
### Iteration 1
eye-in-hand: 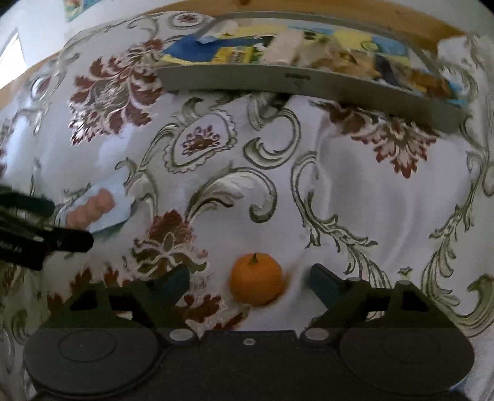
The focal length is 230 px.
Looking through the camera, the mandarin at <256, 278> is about fourteen centimetres away.
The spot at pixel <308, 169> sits eighteen centimetres from the camera.
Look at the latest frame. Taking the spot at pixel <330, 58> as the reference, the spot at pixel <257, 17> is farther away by fourteen centimetres.

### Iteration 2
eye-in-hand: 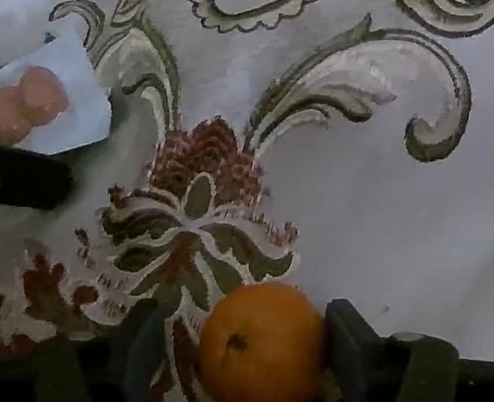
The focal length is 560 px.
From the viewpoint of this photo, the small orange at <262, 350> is thirteen centimetres away.
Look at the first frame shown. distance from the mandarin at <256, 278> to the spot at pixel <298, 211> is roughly six centimetres
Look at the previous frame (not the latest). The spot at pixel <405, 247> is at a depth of fifteen centimetres.
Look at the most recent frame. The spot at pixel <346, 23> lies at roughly eighteen centimetres from the camera.
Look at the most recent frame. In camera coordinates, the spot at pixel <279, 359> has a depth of thirteen centimetres.
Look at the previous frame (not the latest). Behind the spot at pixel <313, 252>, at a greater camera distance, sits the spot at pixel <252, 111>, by five centimetres.
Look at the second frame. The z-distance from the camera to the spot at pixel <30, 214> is nineteen centimetres.
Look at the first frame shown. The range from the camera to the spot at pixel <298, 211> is eighteen centimetres.
